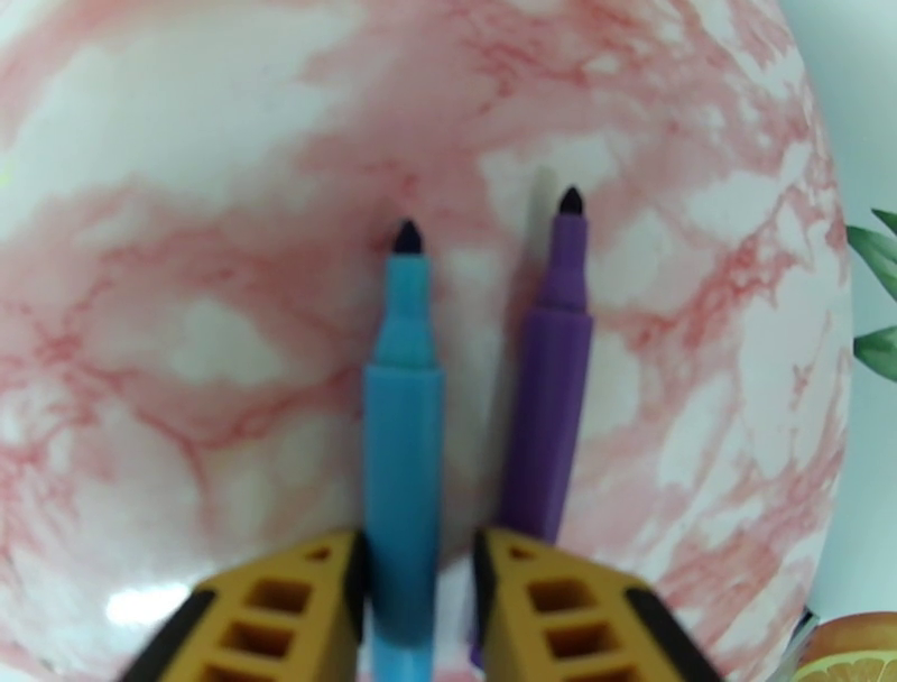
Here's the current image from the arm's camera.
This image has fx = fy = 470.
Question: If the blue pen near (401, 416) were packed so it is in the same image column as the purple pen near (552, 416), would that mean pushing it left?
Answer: No

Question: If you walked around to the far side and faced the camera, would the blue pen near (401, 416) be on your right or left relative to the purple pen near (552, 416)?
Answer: Right

